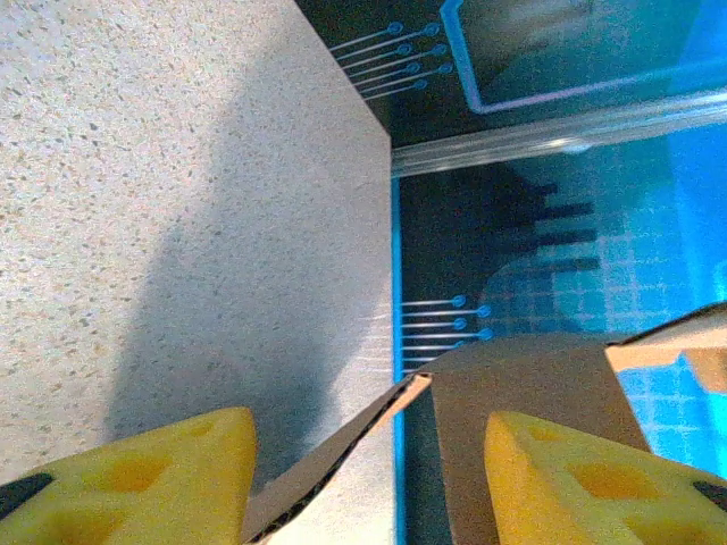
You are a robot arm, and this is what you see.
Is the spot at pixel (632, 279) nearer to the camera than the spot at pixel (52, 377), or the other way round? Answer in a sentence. The spot at pixel (52, 377) and the spot at pixel (632, 279) differ in depth, and the closer of them is the spot at pixel (52, 377).
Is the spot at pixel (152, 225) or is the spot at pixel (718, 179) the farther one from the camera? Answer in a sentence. Ranking the spot at pixel (152, 225) and the spot at pixel (718, 179) by depth, the farther comes out as the spot at pixel (718, 179).
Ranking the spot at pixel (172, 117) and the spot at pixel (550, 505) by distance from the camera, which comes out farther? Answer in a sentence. Of the spot at pixel (172, 117) and the spot at pixel (550, 505), the one farther from the camera is the spot at pixel (172, 117).
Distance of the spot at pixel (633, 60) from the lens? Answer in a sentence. The estimated depth of the spot at pixel (633, 60) from the camera is 556mm.
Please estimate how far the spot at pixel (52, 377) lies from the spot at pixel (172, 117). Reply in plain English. Straight-line distance, the spot at pixel (52, 377) to the spot at pixel (172, 117): 176mm.
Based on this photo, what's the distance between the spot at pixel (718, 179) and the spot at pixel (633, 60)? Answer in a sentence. Going straight from the spot at pixel (718, 179) to the spot at pixel (633, 60) covers 210mm.
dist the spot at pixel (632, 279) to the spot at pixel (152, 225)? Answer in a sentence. A straight line from the spot at pixel (632, 279) to the spot at pixel (152, 225) would be 625mm long.
